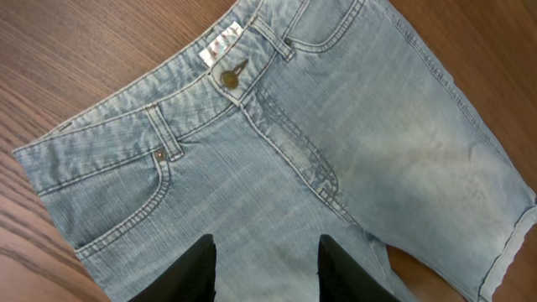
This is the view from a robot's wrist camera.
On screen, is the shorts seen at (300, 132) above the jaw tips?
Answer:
yes
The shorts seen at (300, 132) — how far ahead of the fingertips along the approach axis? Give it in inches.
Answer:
7.9 in
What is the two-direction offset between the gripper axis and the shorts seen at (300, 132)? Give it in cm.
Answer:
right: 3.4 cm, then down: 3.8 cm
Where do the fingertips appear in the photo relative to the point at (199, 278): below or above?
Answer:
above
